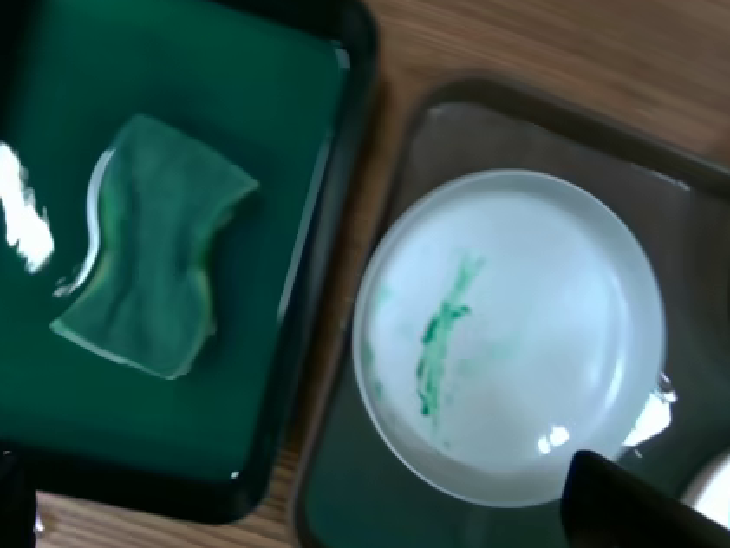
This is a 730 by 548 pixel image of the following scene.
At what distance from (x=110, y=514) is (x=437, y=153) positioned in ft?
0.883

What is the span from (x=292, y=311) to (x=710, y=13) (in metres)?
0.333

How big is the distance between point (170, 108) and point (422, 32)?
0.152m

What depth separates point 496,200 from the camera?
1.090 ft

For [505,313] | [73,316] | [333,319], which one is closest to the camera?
[73,316]

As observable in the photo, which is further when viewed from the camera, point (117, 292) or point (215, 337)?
point (215, 337)

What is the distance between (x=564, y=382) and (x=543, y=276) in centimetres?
6.5

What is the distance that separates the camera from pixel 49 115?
27.4 cm

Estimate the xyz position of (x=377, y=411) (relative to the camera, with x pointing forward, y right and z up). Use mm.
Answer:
(316, 6, -77)

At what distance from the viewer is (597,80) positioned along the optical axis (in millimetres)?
367

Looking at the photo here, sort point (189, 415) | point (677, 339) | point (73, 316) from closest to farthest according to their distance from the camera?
point (73, 316) < point (189, 415) < point (677, 339)

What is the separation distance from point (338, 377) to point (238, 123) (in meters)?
0.150

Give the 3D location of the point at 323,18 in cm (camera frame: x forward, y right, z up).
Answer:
(29.9, -2.3, 13.5)

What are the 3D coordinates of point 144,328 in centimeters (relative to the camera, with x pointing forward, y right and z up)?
(26.0, -10.6, -2.6)

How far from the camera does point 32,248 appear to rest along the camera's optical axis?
27.0 centimetres

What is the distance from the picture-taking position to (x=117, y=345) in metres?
0.256

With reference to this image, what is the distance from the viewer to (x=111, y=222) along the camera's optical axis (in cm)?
25.7

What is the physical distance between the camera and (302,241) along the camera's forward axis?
1.013 feet

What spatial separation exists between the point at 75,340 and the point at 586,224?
0.293 m

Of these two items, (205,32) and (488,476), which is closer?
(205,32)

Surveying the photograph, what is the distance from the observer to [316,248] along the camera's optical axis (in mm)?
295

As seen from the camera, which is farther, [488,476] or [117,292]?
[488,476]

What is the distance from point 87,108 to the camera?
28.0 centimetres
